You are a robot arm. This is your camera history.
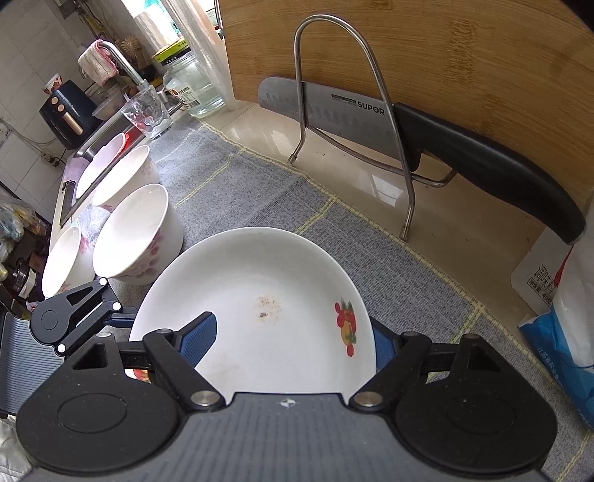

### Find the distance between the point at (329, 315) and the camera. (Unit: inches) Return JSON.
{"value_in": 5.3}

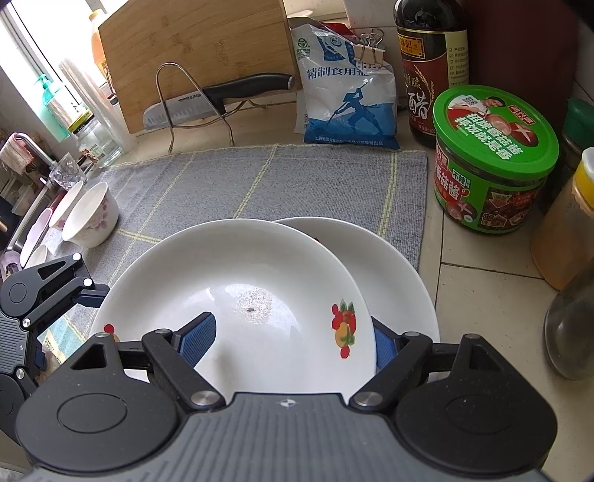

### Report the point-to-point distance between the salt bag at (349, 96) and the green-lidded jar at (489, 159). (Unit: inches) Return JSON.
{"value_in": 6.6}

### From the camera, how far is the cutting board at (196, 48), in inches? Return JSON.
{"value_in": 11.4}

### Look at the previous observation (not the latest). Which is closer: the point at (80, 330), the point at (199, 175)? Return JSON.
{"value": "point at (80, 330)"}

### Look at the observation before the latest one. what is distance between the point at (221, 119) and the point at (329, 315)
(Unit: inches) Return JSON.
{"value_in": 15.2}

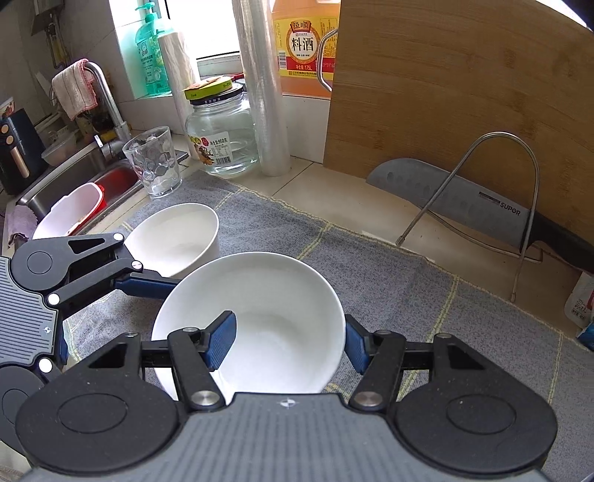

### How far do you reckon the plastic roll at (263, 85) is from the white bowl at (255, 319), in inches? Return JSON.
{"value_in": 11.4}

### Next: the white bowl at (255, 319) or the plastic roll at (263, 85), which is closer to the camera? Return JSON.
{"value": "white bowl"}

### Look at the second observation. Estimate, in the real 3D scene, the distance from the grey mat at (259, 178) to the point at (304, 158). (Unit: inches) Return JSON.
{"value_in": 2.1}

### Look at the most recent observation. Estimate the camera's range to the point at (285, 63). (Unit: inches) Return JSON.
{"value_in": 13.0}

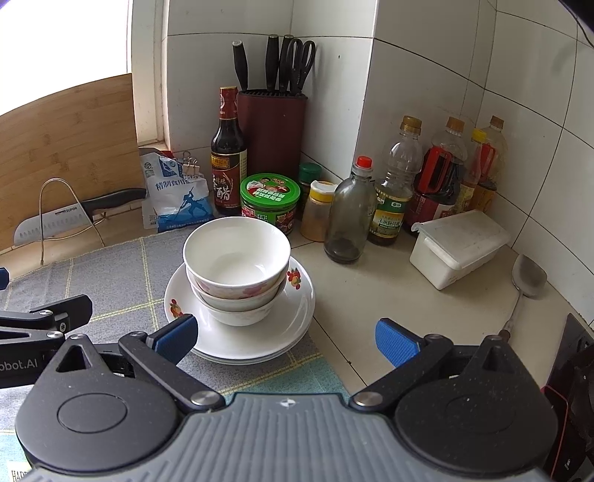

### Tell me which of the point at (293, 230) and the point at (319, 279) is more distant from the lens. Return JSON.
{"value": "point at (293, 230)"}

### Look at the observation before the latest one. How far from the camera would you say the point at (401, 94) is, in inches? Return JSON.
{"value_in": 8.5}

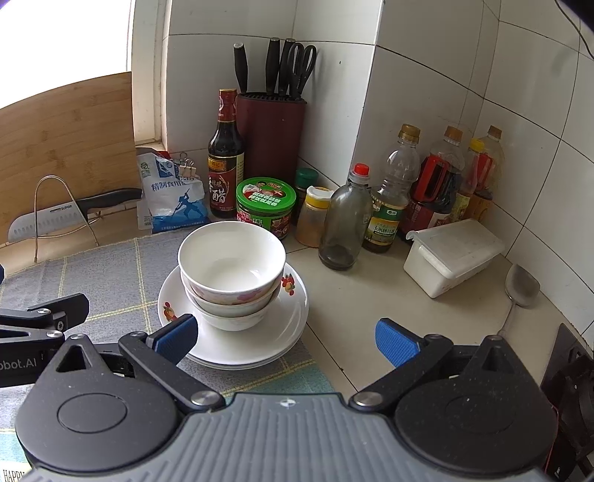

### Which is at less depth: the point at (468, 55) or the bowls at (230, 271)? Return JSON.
{"value": "bowls at (230, 271)"}

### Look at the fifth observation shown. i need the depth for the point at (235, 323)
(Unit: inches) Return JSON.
{"value_in": 10.8}

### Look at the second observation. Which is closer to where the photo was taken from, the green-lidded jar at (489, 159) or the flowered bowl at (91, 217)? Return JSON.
{"value": "green-lidded jar"}

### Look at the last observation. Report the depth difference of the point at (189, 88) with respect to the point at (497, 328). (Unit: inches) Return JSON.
{"value_in": 2.3}

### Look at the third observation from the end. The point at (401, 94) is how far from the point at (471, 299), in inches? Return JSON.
{"value_in": 8.2}

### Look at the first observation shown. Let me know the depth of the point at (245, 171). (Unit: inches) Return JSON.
{"value_in": 11.6}

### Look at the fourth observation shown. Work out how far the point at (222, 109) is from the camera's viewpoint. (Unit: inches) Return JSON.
{"value_in": 16.2}

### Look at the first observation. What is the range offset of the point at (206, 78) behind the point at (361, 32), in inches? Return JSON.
{"value_in": 9.6}

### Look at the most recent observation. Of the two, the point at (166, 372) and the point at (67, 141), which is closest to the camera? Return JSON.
{"value": "point at (166, 372)"}

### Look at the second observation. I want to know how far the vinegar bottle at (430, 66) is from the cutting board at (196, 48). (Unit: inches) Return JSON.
{"value_in": 11.9}

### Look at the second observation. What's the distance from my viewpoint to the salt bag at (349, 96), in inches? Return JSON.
{"value_in": 9.6}

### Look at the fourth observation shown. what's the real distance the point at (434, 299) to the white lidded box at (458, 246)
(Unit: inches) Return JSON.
{"value_in": 3.7}

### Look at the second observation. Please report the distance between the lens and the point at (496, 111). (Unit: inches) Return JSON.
{"value_in": 5.5}

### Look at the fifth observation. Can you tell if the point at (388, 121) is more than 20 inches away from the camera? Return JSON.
{"value": false}

